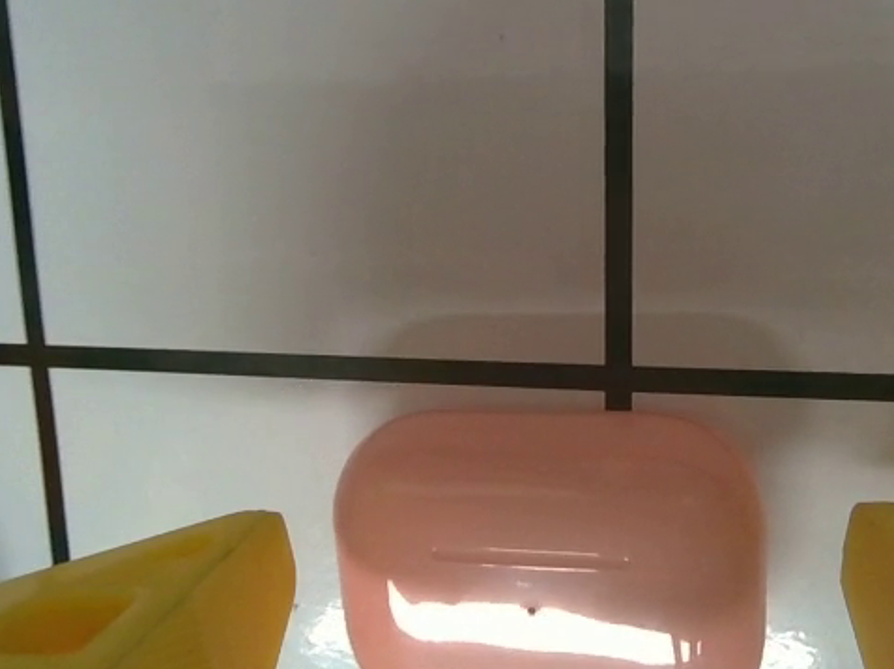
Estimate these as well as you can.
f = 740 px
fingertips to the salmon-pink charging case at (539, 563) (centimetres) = 0.4
